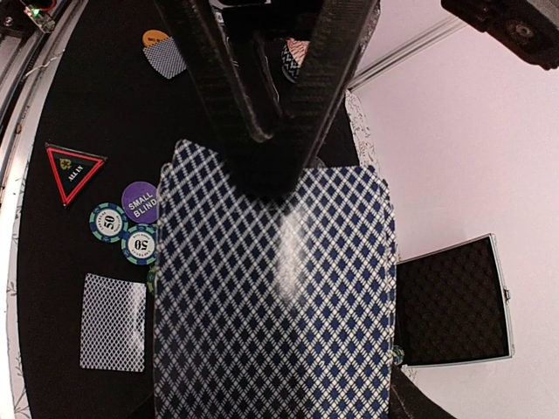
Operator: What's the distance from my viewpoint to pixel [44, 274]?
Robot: approximately 7.7 inches
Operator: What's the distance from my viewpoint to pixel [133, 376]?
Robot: approximately 8.5 inches
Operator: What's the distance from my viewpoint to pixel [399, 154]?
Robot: approximately 27.3 inches
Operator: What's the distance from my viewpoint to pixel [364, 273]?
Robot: approximately 2.8 inches
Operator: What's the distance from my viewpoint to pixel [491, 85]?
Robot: approximately 20.4 inches
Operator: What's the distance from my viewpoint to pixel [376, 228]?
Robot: approximately 2.9 inches
